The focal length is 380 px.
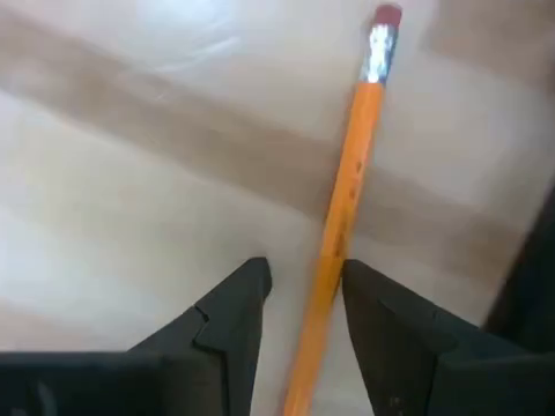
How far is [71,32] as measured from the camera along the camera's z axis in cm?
9.2

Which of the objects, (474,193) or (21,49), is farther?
(474,193)

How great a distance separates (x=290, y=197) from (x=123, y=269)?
5.2 centimetres

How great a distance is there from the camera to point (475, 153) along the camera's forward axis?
11.2 centimetres

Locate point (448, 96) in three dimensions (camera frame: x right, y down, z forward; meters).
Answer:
(0.048, -0.032, 0.108)

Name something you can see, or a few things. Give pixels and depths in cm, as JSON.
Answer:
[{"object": "orange pencil", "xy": [349, 197], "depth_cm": 10.4}]

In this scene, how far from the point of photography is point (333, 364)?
11.8 centimetres

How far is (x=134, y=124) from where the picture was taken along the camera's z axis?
0.321 feet

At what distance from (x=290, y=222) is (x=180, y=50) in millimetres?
55

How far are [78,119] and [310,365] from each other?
9.5 cm

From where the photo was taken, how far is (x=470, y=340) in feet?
0.20

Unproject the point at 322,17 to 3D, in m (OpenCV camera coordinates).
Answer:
(0.012, -0.050, 0.099)

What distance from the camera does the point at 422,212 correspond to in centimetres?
11.3

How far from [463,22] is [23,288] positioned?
0.14m

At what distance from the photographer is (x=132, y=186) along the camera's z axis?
10.1 centimetres

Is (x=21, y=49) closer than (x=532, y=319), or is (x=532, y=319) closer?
(x=21, y=49)

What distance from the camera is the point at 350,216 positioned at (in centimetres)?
10.6
